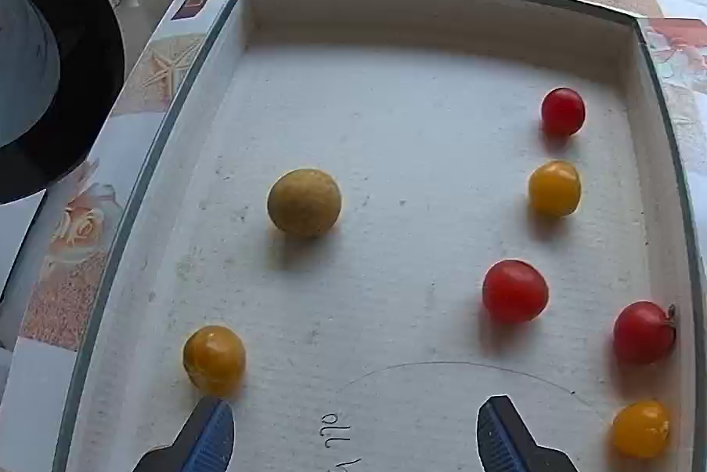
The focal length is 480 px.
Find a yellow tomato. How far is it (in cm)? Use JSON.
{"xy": [214, 360], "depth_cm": 15.4}
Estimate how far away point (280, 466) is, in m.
0.157
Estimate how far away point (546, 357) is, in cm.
16.5
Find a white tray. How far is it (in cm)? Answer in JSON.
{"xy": [428, 9], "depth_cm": 21.9}
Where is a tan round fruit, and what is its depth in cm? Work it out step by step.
Pixel: (303, 203)
Opposite edges: (266, 204), (341, 204)
Span in pixels = 341 - 266 = 75 px
Physical span ≈ 2.7 cm
Distance = focal length × physical span / span in pixels = 480 × 2.7 / 75 = 17.3 cm
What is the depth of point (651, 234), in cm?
17.9
